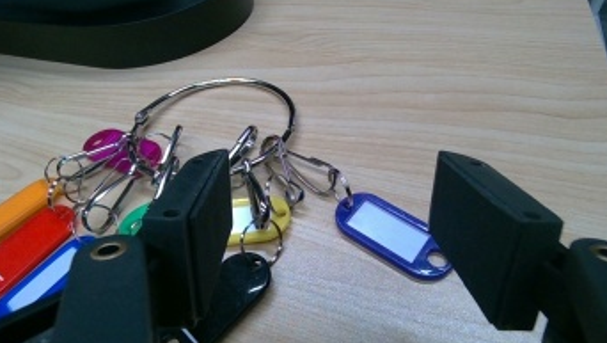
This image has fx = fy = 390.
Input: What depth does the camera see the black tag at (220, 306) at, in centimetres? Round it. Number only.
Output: 13
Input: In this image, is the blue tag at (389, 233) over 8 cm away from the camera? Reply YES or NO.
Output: YES.
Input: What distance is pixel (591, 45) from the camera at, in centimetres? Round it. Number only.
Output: 22
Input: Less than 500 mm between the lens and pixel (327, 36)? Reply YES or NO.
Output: YES.
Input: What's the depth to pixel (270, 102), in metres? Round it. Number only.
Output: 0.21
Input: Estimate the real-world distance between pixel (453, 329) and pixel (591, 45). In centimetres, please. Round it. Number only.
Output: 20
